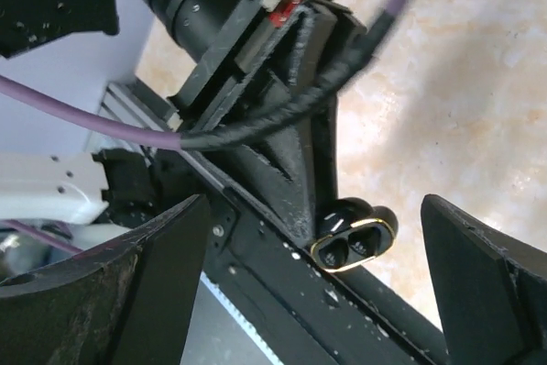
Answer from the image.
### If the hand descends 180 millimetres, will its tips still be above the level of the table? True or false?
True

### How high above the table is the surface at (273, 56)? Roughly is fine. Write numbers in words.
Two hundred thirty-six millimetres

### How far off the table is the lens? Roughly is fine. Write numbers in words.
Three hundred seventy-four millimetres

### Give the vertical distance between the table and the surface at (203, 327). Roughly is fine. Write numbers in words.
Zero millimetres

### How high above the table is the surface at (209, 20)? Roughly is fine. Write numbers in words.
Two hundred forty-two millimetres

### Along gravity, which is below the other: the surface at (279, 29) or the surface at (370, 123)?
The surface at (370, 123)

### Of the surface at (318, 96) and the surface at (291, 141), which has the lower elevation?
The surface at (291, 141)

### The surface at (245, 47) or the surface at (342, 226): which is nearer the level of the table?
The surface at (342, 226)

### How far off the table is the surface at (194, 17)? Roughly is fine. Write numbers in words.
Two hundred forty-five millimetres

